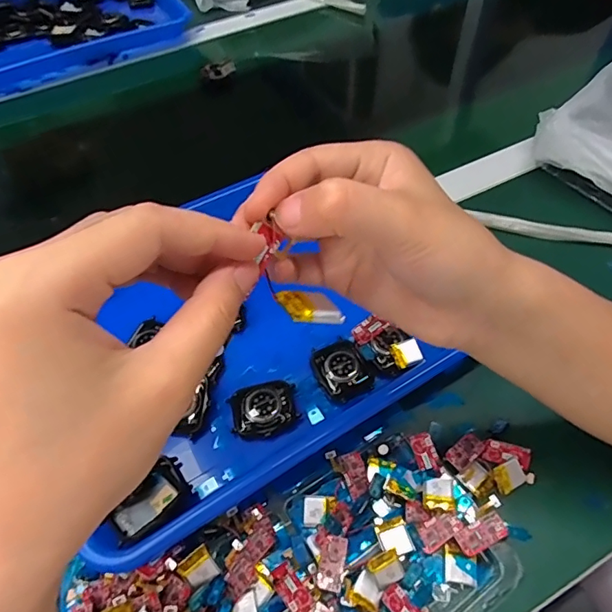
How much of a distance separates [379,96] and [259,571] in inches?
68.87

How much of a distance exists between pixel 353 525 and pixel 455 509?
0.06 metres

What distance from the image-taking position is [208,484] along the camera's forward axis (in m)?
0.31

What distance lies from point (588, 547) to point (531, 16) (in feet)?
3.50

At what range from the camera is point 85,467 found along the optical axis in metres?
0.13

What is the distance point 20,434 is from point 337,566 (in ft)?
0.72

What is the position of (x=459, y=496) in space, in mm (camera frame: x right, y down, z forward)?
(96, 119, 305)

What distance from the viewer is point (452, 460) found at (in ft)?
1.04

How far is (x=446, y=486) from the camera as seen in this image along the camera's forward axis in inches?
12.15

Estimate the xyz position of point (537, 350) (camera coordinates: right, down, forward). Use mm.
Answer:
(110, 21, 230)

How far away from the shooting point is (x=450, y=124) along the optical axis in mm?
1019

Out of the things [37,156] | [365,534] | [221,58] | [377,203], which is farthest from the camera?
[37,156]

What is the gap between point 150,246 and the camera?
0.14 metres

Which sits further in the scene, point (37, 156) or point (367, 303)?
point (37, 156)

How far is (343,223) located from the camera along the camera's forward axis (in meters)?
0.17

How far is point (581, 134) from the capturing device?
445 mm

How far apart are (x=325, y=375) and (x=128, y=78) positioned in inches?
52.55

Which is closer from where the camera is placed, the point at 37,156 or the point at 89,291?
the point at 89,291

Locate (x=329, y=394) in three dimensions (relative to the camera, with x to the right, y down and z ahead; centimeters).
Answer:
(1.6, 6.2, 34.1)

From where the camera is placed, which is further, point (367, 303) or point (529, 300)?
point (367, 303)

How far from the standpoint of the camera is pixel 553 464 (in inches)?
12.91

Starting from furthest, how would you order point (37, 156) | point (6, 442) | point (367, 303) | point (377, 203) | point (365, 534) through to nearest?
point (37, 156)
point (365, 534)
point (367, 303)
point (377, 203)
point (6, 442)

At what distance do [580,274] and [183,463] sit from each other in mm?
360
